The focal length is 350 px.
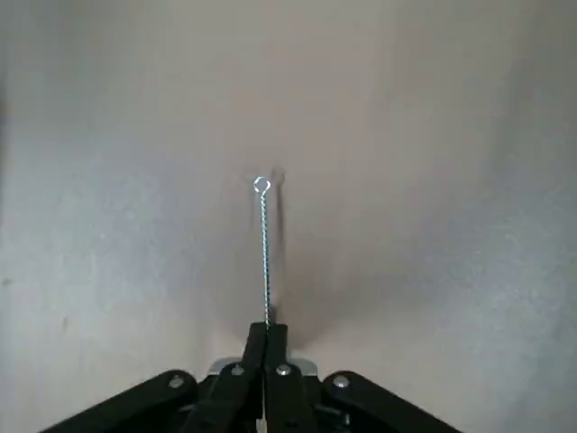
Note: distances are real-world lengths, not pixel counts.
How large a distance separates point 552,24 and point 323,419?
0.553 feet

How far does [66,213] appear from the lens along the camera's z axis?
0.159 metres

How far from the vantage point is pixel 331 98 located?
146 millimetres

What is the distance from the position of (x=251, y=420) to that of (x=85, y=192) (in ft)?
0.394

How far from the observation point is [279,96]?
0.147m

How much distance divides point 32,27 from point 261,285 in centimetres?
14.6

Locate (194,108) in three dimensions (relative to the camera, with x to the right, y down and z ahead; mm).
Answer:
(-41, -47, 149)

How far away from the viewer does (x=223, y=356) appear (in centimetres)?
16.9

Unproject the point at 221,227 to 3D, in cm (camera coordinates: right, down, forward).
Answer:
(-3.1, 0.4, 15.7)

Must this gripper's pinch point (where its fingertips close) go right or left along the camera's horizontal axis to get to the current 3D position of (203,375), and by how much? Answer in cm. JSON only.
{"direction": "left", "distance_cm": 3.4}

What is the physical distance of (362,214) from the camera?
0.505ft

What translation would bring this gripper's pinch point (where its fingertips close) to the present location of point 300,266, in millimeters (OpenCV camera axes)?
(14, -32, 4)

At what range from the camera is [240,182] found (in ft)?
0.504

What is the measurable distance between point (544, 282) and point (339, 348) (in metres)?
0.097

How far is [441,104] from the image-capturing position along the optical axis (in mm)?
145

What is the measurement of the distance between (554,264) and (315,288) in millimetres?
107

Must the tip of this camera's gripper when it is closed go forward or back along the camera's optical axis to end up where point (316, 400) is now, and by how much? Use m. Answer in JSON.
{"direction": "back", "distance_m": 0.054}

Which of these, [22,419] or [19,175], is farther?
[22,419]

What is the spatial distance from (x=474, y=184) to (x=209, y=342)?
141 mm

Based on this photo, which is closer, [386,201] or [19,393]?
[386,201]

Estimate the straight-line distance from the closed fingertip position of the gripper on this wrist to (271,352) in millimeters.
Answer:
33

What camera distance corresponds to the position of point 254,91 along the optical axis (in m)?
0.147

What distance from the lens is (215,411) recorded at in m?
0.081

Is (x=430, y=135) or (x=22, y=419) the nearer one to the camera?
(x=430, y=135)

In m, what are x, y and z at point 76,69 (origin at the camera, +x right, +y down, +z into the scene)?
(-0.091, -0.064, 0.148)
